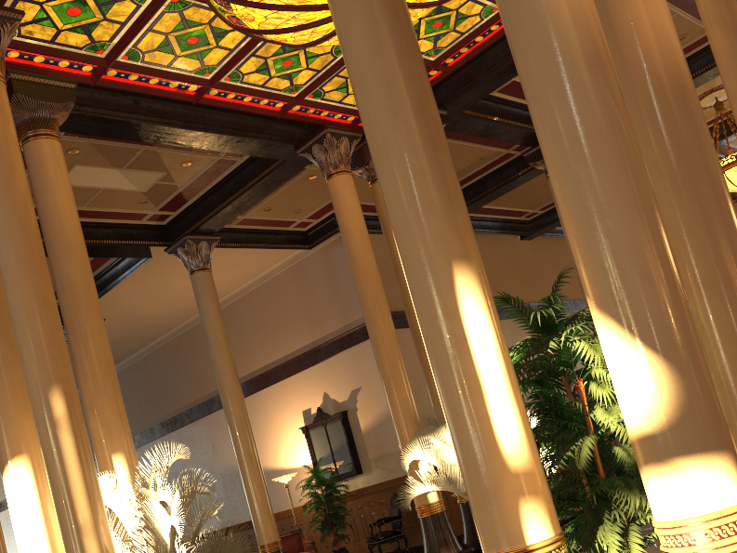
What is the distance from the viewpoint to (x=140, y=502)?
261 inches

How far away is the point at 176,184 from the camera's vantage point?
11.9 meters

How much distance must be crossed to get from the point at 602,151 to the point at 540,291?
1644 centimetres

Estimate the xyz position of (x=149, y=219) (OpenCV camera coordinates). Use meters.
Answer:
(-3.37, -0.84, 12.84)

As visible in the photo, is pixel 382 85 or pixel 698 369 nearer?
pixel 698 369

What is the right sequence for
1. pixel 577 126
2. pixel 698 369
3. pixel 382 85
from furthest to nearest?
1. pixel 382 85
2. pixel 577 126
3. pixel 698 369

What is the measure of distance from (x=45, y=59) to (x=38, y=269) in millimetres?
2804

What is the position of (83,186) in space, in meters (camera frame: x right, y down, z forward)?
(-3.77, -1.16, 11.16)

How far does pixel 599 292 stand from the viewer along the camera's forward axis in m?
2.95

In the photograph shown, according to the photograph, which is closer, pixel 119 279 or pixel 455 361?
pixel 455 361

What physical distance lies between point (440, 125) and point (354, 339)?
12.1m

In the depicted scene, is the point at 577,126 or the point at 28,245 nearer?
the point at 577,126

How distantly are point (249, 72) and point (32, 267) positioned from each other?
13.2ft

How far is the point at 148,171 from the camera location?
11.3 m

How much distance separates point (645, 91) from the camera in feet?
12.2

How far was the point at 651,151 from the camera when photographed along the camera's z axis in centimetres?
369

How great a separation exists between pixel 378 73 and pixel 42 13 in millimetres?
5167

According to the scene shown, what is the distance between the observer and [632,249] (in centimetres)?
290

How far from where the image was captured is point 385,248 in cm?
1572

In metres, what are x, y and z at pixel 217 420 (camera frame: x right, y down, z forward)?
(-3.49, 3.37, 18.84)

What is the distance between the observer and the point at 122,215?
12399mm

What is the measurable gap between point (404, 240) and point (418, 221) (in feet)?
0.35

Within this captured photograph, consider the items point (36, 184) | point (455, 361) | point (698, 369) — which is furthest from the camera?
point (36, 184)
